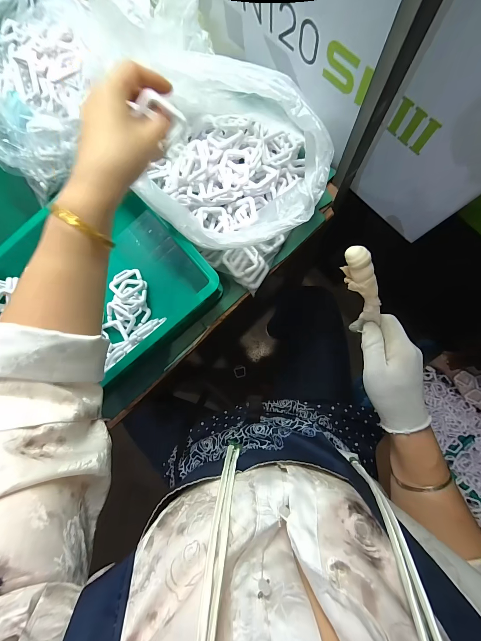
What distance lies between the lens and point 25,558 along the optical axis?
16.1 cm

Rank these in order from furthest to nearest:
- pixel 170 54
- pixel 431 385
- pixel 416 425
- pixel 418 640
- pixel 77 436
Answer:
pixel 431 385 > pixel 170 54 > pixel 416 425 > pixel 77 436 > pixel 418 640

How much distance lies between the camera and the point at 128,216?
454mm

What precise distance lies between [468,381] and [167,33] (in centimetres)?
117.9

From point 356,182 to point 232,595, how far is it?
0.517 m

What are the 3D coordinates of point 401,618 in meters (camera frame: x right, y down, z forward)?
(0.098, 0.180, 0.160)

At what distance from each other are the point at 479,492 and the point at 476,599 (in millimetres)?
1207

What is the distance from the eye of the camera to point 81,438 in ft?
0.805

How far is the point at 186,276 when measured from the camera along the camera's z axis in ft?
1.482

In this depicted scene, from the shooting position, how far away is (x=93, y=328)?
0.274 meters

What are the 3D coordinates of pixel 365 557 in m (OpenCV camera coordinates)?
(0.091, 0.171, 0.192)

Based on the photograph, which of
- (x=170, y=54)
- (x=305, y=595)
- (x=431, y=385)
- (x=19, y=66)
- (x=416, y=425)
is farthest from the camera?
(x=431, y=385)

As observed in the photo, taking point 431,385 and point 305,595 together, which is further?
point 431,385

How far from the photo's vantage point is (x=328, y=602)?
167 millimetres

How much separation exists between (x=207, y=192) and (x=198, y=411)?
50.5 cm

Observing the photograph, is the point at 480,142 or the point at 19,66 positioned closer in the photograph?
the point at 480,142

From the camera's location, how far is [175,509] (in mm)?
225

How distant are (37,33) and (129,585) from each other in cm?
65.0

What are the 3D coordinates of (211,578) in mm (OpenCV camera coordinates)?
(-18, 165, 169)

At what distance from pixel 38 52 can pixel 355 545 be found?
68.2 cm

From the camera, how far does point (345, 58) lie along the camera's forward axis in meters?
0.298

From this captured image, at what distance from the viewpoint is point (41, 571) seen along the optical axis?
161mm

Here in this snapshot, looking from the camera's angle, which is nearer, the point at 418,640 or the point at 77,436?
the point at 418,640
